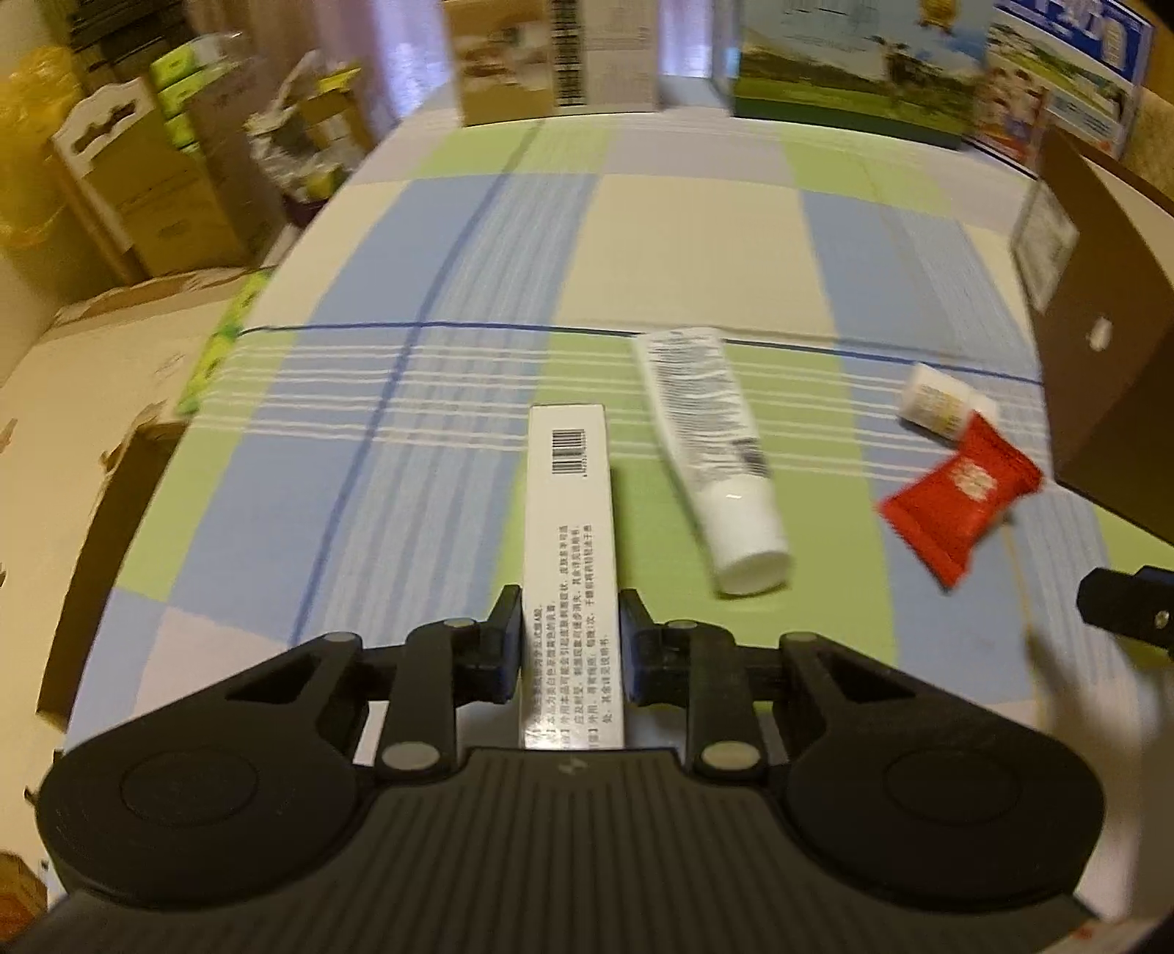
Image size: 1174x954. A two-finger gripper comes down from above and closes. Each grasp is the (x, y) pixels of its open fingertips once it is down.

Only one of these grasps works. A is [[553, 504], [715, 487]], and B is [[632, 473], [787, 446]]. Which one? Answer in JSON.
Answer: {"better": "B", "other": "finger_hits_object"}

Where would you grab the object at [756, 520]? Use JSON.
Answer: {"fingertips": [[632, 454], [779, 437]]}

